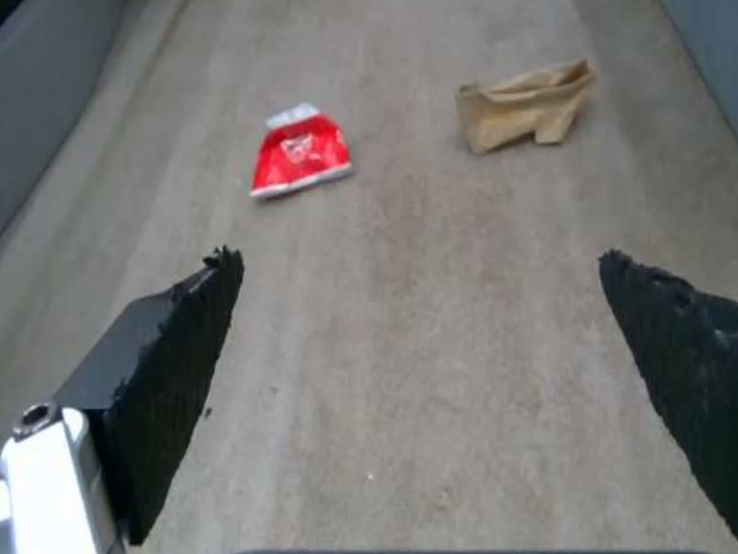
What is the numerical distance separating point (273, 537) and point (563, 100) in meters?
0.540

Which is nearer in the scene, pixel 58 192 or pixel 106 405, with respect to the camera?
pixel 106 405

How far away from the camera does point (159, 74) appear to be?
1.065 metres

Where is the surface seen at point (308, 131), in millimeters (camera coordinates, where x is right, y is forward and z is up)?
(-94, 695, 172)

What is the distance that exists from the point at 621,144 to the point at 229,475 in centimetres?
57.8

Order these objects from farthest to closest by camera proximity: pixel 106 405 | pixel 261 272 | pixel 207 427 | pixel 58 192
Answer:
pixel 58 192 > pixel 261 272 > pixel 207 427 > pixel 106 405

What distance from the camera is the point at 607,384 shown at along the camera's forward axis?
16.74 inches

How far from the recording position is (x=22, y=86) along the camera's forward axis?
932mm

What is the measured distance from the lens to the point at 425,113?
2.335 feet

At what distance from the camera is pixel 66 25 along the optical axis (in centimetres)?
106.6

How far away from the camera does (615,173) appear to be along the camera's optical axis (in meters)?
0.548

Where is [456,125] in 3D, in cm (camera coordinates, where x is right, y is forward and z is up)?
(13.8, 67.8, 17.7)

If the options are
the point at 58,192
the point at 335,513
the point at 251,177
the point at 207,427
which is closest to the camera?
the point at 335,513

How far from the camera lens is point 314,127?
2.273 ft

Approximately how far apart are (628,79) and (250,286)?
592mm

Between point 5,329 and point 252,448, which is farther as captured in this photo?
point 5,329

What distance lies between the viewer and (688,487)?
0.366 meters

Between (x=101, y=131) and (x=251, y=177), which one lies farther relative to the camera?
(x=101, y=131)

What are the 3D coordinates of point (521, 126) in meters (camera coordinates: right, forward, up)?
(0.214, 0.602, 0.158)

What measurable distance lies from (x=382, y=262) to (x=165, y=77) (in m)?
0.758

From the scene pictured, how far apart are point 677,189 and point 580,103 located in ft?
0.486

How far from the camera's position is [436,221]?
1.941 ft

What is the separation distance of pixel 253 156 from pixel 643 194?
608 mm
